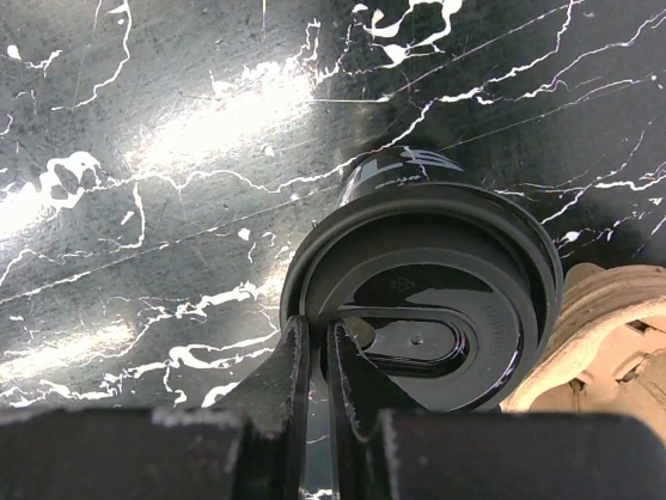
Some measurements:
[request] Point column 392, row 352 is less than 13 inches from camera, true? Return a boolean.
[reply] true
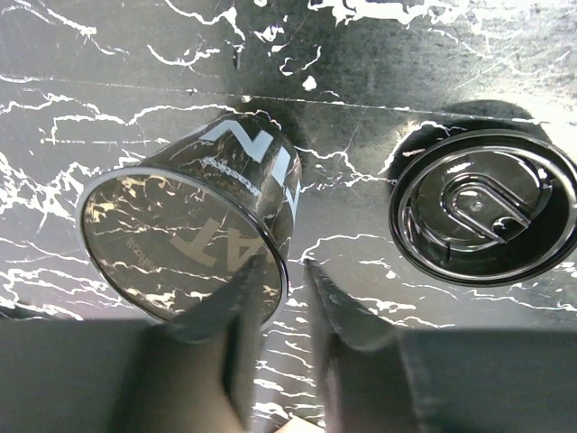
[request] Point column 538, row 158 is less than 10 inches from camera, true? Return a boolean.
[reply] true
